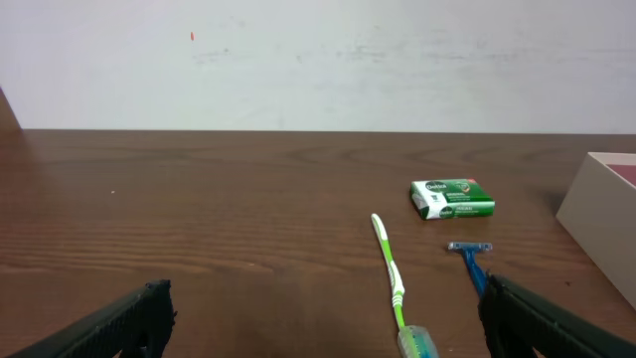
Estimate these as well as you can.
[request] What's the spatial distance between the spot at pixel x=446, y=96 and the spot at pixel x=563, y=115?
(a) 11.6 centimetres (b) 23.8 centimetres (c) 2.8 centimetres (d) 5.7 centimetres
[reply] b
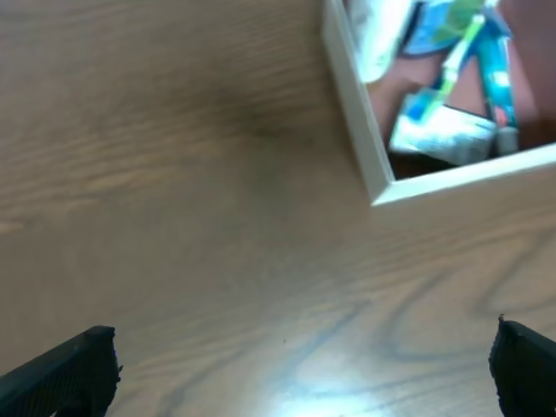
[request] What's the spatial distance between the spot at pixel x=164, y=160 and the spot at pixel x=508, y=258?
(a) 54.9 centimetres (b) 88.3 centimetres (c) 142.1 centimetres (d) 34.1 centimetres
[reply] d
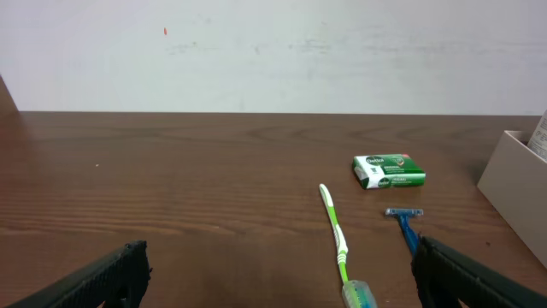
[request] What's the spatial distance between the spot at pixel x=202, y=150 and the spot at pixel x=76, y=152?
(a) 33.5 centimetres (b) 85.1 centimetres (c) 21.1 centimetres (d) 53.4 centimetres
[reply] c
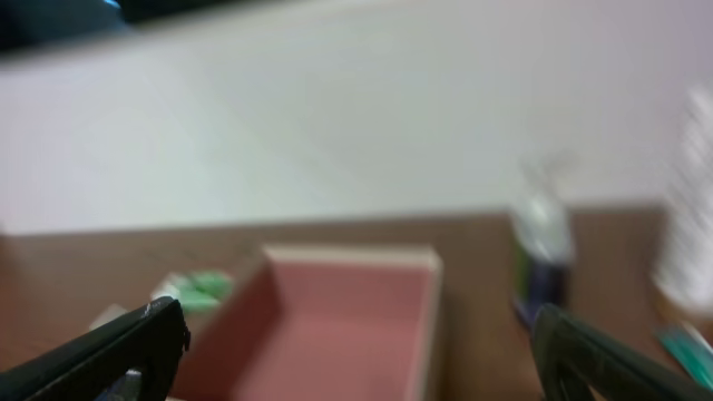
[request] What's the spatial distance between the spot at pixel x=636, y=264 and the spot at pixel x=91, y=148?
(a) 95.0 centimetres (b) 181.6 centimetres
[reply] a
